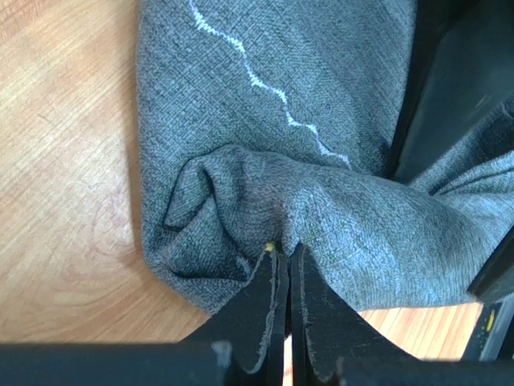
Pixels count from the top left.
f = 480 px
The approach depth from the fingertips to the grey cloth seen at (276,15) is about 3.2 inches.
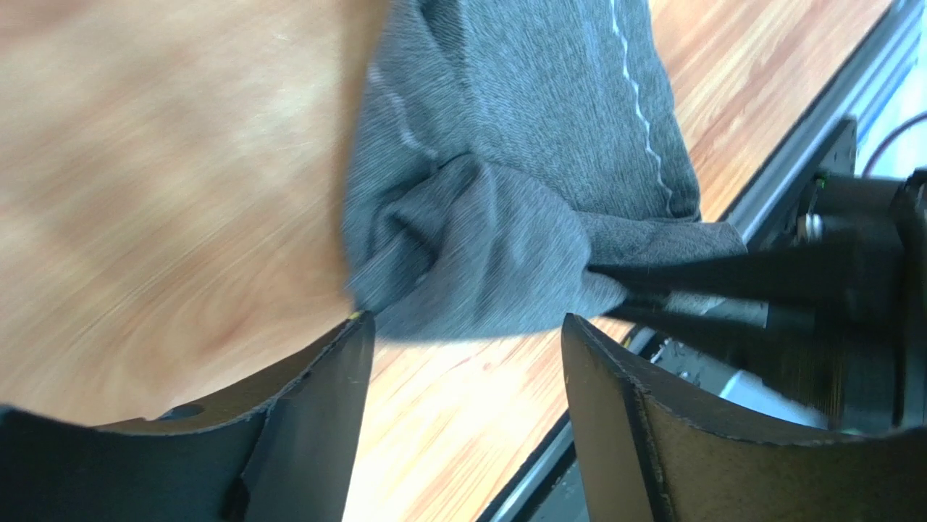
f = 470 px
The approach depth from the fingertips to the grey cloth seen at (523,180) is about 2.7 inches.
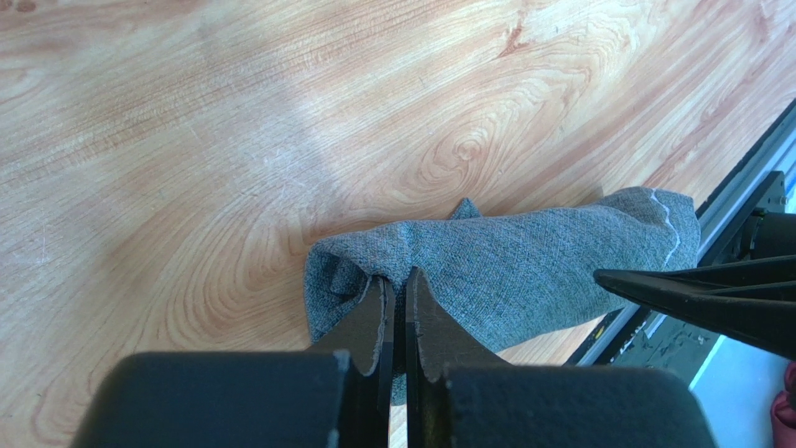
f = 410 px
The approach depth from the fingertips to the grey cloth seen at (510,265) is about 0.5 inches.
